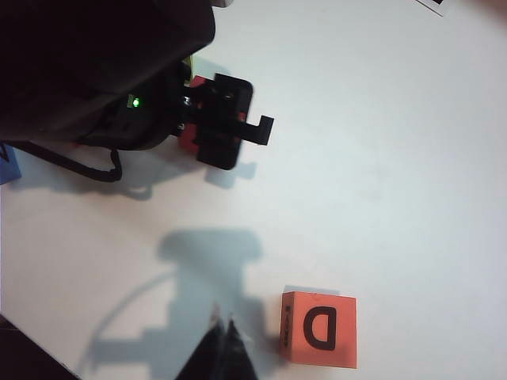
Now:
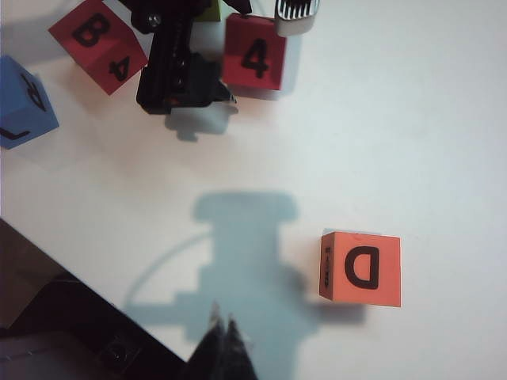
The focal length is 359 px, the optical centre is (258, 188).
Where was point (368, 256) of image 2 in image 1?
[326, 316]
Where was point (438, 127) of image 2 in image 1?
[392, 191]
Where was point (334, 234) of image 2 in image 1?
[294, 294]
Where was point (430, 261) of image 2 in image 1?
[385, 320]
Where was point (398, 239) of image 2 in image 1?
[354, 299]
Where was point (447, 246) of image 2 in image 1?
[400, 305]
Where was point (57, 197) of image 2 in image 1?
[15, 246]
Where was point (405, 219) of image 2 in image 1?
[362, 278]
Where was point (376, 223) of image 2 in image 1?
[335, 281]
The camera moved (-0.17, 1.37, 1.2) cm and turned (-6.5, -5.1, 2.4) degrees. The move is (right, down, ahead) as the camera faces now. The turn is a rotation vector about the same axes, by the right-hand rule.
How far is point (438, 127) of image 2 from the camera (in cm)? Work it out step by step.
Same point in image 1: (392, 191)
Lens distortion: small
Corrected for the turn = (392, 191) rotated by (6.5, 5.1, -2.4) degrees = (430, 143)
Disparity in y = 143 - 127 = 16 px
Pixels from centre = 143 - 188 = -45 px
Depth = (focal length * move down - pixels from centre * move ahead) / disparity = (359 * 1.37 - (-45) * 1.2) / 16 = (491.83 - (-54)) / 16 = 545.83 / 16 = 34.1 cm
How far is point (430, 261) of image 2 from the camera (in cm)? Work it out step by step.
Same point in image 1: (385, 320)
Lens distortion: small
Corrected for the turn = (385, 320) rotated by (6.5, 5.1, -2.4) degrees = (422, 273)
Disparity in y = 273 - 261 = 12 px
Pixels from centre = 273 - 188 = 85 px
Depth = (focal length * move down - pixels from centre * move ahead) / disparity = (359 * 1.37 - 85 * 1.2) / 12 = (491.83 - 102) / 12 = 389.83 / 12 = 32.5 cm
